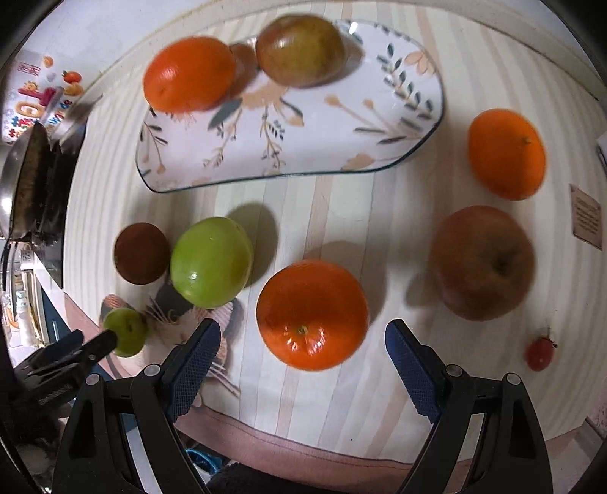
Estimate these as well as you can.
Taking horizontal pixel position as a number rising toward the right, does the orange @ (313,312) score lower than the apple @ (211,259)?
no
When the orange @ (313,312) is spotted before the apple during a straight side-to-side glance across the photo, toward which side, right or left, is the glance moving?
left
